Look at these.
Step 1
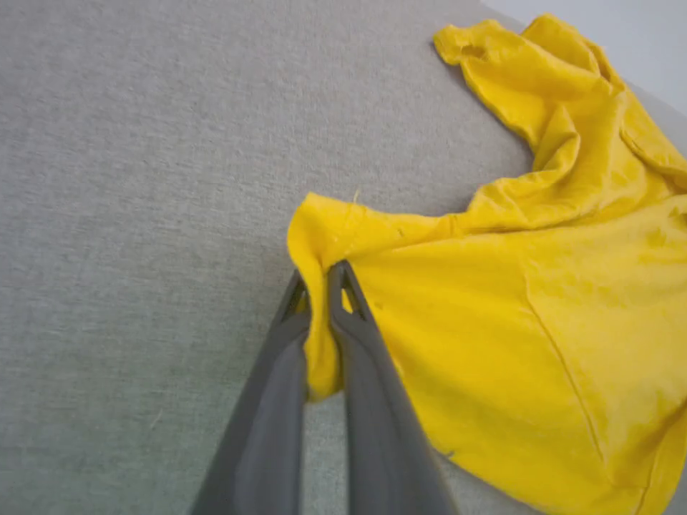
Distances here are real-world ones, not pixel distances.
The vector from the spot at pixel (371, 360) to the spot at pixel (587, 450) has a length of 14.4cm.
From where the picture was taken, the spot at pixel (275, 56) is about 18.2cm away.
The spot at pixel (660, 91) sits 122.8cm from the camera.
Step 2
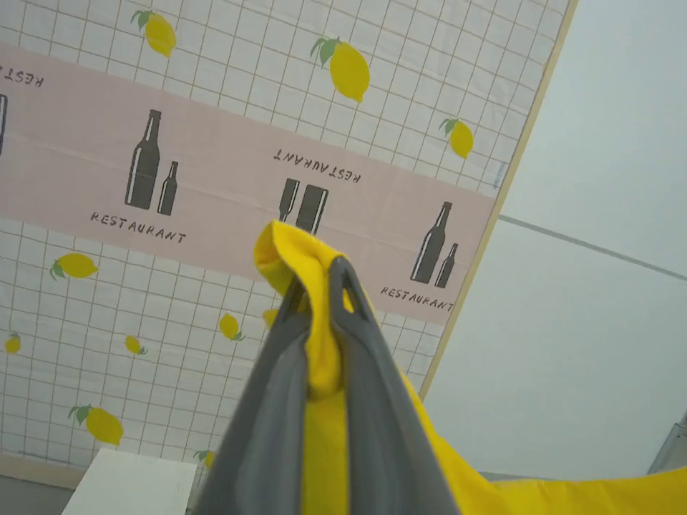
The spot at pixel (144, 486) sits 68.1cm from the camera.
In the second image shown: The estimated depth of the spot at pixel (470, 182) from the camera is 73.2cm.
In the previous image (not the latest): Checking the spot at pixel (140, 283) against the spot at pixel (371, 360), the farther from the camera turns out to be the spot at pixel (140, 283).
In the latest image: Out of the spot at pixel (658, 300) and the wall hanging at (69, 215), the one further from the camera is the spot at pixel (658, 300).
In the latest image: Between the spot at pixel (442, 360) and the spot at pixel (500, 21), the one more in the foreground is the spot at pixel (500, 21).
